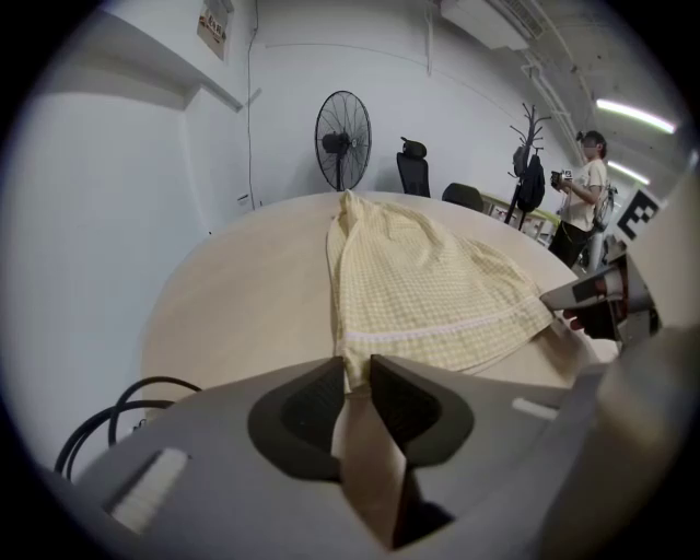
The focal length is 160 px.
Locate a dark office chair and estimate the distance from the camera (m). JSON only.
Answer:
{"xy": [412, 170], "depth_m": 1.199}

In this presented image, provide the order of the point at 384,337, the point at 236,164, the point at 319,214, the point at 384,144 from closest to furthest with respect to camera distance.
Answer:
the point at 384,337, the point at 319,214, the point at 236,164, the point at 384,144

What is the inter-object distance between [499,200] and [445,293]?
208.0 centimetres

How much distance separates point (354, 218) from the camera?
298 millimetres

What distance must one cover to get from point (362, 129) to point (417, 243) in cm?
148.7

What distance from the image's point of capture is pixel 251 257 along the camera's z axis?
0.758ft

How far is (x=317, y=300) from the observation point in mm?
164

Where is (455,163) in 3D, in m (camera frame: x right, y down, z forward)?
(1.282, -1.442, 1.625)

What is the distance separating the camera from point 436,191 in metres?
1.821

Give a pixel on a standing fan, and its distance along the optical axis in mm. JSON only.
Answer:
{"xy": [341, 141], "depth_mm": 1018}

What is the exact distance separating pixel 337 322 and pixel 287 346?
4.8 cm

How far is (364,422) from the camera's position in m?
0.082

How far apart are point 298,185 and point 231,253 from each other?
4.847ft

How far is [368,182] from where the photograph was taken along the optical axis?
1.577m

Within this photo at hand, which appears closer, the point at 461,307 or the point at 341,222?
the point at 461,307

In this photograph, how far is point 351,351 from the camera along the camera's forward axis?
11.8cm

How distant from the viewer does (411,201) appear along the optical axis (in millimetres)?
585

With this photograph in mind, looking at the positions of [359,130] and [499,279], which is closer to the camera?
[499,279]

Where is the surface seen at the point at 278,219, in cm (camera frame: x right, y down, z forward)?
(-18.9, -14.7, 37.9)
